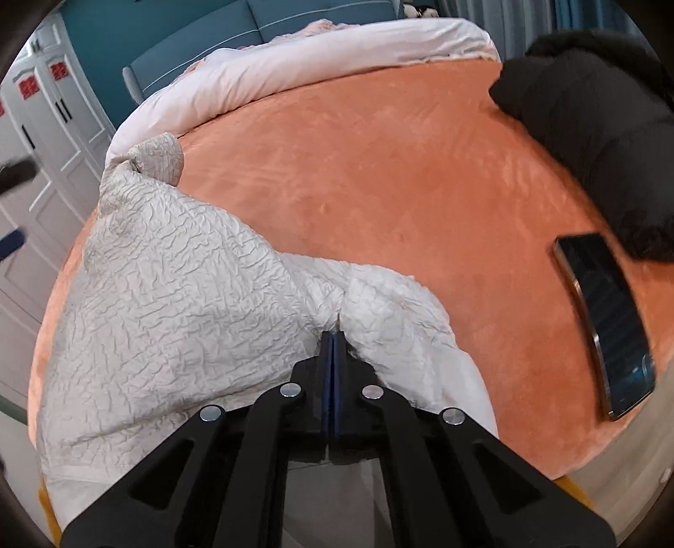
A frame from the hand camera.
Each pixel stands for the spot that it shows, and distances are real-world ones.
Estimate the distance that separates the spot at pixel (213, 87) and the spot at pixel (158, 158).
~79.1 cm

Estimate the distance that separates the spot at pixel (257, 368) and the spot at pixel (406, 164).
~28.0 cm

Estimate the distance that separates the spot at pixel (532, 309) and the spot at pixel (445, 218).
~11.6 cm

Which is nearer in depth, the spot at pixel (257, 368) or the spot at pixel (532, 309)?
the spot at pixel (257, 368)

